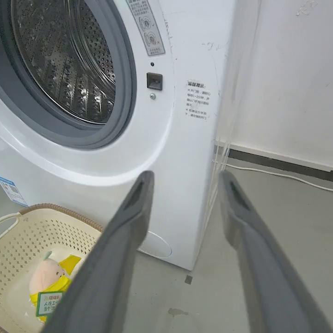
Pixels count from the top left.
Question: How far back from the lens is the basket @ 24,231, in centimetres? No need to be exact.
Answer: It's about 57 cm away.

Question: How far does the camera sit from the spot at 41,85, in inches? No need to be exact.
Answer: 21 in or so.

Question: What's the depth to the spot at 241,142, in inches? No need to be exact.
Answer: It's about 35 in away.

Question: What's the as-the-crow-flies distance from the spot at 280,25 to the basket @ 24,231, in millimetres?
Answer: About 882 mm, straight-line.

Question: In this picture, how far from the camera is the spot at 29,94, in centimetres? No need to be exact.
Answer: 51 cm or so.

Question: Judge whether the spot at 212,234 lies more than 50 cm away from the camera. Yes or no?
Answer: Yes

